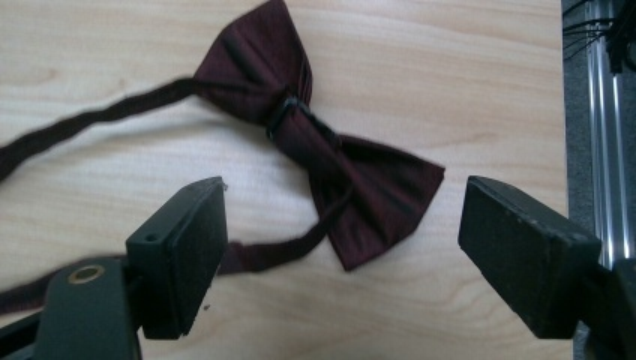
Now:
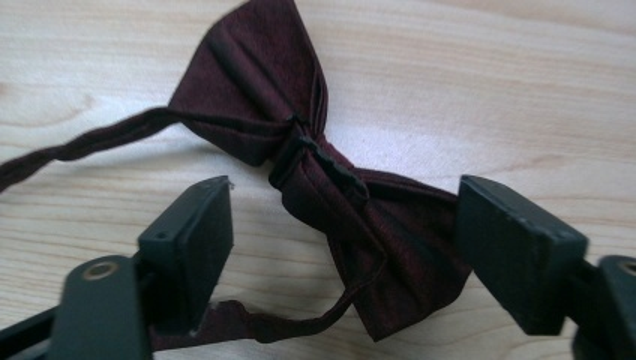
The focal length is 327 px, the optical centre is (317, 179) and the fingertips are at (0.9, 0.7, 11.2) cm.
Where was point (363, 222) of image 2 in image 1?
[338, 161]
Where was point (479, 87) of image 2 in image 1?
[431, 81]
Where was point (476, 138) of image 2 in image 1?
[429, 118]
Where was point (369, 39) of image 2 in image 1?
[346, 44]
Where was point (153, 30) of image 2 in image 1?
[177, 34]
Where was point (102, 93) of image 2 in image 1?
[134, 79]
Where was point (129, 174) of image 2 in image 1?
[152, 141]
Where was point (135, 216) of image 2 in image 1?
[154, 174]
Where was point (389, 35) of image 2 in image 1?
[361, 41]
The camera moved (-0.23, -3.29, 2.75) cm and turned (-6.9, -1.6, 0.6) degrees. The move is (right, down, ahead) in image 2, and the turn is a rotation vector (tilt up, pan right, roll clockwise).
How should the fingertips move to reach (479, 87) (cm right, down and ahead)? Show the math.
Same point in image 1: (431, 81)
Lens distortion: small
Corrected for the turn = (431, 81) rotated by (6.9, 1.6, -0.6) degrees = (446, 34)
Disparity in y = 34 − 87 = -53 px
Pixels from centre = 34 − 179 = -145 px
Depth = (focal length × move down − pixels from centre × move ahead) ÷ disparity = (327 × (-3.29) − (-145) × 2.75) ÷ (-53) = (-1075.83 − (-398.75)) ÷ (-53) = -677.08 ÷ (-53) = 12.8 cm
Right of the camera = (x − centre x) × depth ÷ focal length = (479 − 317) × 12.8 ÷ 327 = 6.3 cm
Down from the camera = (y − centre y) × depth ÷ focal length = (87 − 179) × 12.8 ÷ 327 = -3.6 cm
Offset = (right, down, depth) − fingertips = (6.3, -3.6, 12.8) − (0.9, 0.7, 11.2) = (5.4, -4.3, 1.6) cm
Between the fingers? no
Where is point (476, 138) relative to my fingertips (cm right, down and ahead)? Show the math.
Same point in image 1: (429, 118)
Lens distortion: small
Corrected for the turn = (429, 118) rotated by (6.9, 1.6, -0.6) degrees = (442, 74)
Disparity in y = 74 − 138 = -64 px
Pixels from centre = 74 − 179 = -105 px
Depth = (focal length × move down − pixels from centre × move ahead) ÷ disparity = (327 × (-3.29) − (-105) × 2.75) ÷ (-64) = (-1075.83 − (-288.75)) ÷ (-64) = -787.08 ÷ (-64) = 12.3 cm
Right of the camera = (x − centre x) × depth ÷ focal length = (476 − 317) × 12.3 ÷ 327 = 6.0 cm
Down from the camera = (y − centre y) × depth ÷ focal length = (138 − 179) × 12.3 ÷ 327 = -1.5 cm
Offset = (right, down, depth) − fingertips = (6.0, -1.5, 12.3) − (0.9, 0.7, 11.2) = (5.1, -2.2, 1.1) cm
Between the fingers? no
